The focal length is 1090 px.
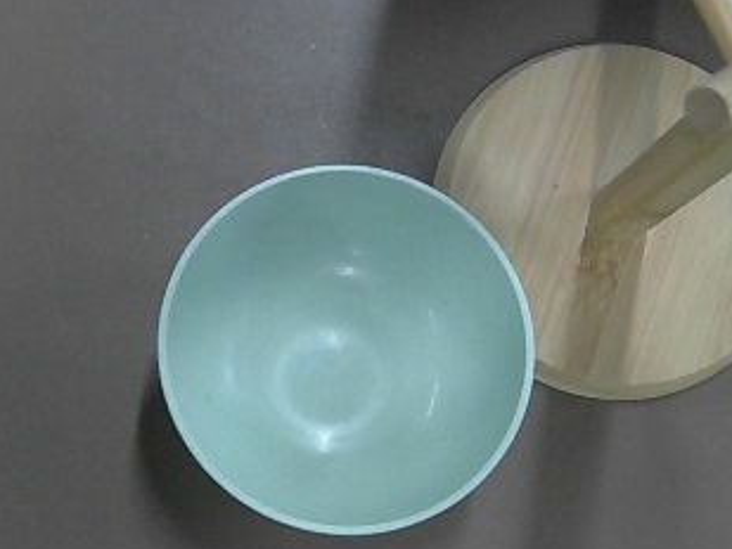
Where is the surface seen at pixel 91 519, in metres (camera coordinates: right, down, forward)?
(-0.108, 0.096, 0.417)

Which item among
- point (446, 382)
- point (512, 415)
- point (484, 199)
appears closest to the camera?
point (512, 415)

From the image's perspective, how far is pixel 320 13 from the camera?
1.590 ft

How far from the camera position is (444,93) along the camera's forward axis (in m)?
0.483

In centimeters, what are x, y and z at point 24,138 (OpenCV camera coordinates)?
(-14.2, -5.7, 45.2)

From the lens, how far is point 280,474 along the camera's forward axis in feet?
1.346

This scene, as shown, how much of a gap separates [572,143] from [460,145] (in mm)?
46

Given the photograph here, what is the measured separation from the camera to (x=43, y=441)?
1.383ft

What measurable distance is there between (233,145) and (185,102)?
0.027 meters

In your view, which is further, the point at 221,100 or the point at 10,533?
the point at 221,100

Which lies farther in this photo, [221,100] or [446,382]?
[221,100]

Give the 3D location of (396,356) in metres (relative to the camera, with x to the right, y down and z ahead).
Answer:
(0.012, 0.033, 0.440)

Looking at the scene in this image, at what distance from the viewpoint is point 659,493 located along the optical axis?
0.453 metres

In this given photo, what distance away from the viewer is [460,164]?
467 millimetres

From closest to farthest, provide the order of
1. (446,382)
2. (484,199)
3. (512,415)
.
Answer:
(512,415) → (446,382) → (484,199)

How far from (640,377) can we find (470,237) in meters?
0.101

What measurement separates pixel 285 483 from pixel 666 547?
0.159 m

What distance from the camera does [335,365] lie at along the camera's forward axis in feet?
1.440

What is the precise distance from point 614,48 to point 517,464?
0.182m

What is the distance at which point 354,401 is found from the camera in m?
0.437

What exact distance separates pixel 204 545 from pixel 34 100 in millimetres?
199

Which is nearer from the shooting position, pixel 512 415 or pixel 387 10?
pixel 512 415

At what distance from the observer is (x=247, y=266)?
41.7cm
